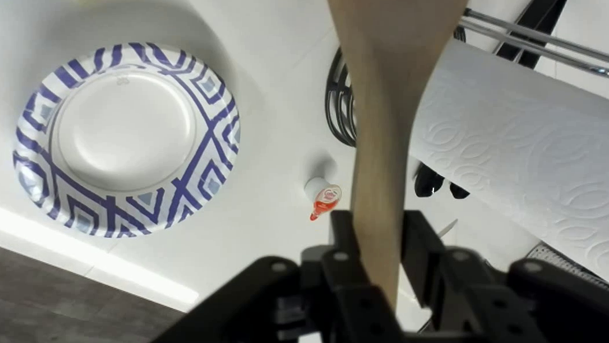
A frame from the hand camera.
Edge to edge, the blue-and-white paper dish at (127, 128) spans 14.7 centimetres.
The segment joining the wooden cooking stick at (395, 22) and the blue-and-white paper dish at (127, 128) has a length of 22.8 centimetres.
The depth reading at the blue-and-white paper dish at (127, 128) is 31.6 centimetres.
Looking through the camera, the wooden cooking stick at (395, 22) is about 15.6 centimetres away.
